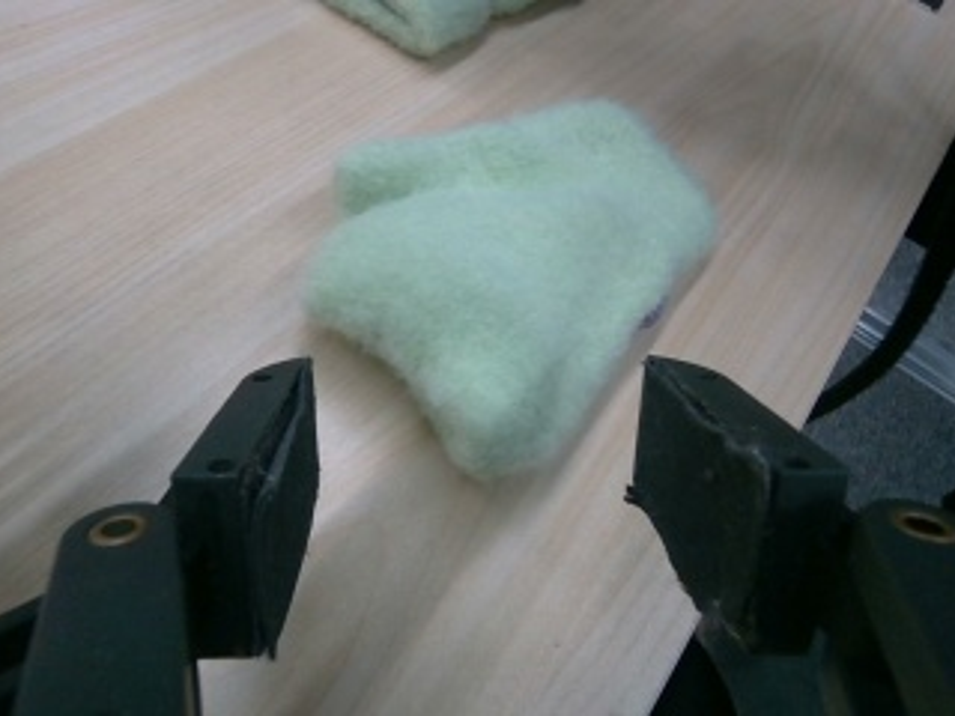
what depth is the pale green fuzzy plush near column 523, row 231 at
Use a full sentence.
The distance between the lens and the pale green fuzzy plush near column 523, row 231 is 13.3 cm.
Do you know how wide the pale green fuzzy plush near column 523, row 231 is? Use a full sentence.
The pale green fuzzy plush near column 523, row 231 measures 7.3 cm across.
